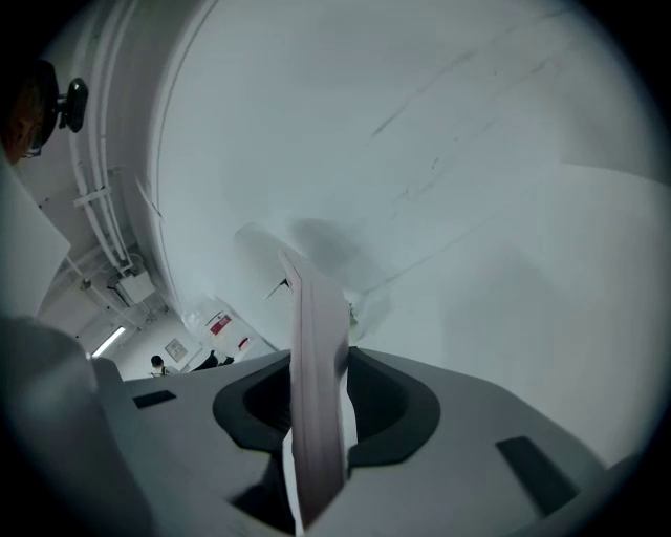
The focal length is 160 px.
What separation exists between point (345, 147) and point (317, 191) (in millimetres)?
130

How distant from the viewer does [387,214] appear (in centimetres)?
35.3

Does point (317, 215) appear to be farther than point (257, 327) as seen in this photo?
No

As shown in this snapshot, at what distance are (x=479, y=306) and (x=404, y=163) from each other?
30.6cm

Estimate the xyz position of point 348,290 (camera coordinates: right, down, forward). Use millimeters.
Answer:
(46, 71, 508)

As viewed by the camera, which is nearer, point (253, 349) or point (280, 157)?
point (280, 157)

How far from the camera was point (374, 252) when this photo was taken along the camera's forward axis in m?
0.412

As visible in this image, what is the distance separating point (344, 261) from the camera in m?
0.462

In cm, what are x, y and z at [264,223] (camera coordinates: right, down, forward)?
(-23.8, -15.2, 50.5)

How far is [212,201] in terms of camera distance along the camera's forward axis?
1.826 feet

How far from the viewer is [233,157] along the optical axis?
0.418 m

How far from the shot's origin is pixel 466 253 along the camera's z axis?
26.5 cm

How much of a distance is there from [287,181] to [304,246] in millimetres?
199

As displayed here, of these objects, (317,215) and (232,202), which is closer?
(317,215)

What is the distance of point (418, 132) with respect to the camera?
0.790 feet

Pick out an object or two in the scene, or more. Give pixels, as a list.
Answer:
- calculator [315, 387]

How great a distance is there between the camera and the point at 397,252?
38.8 cm

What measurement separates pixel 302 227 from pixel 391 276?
0.295 m
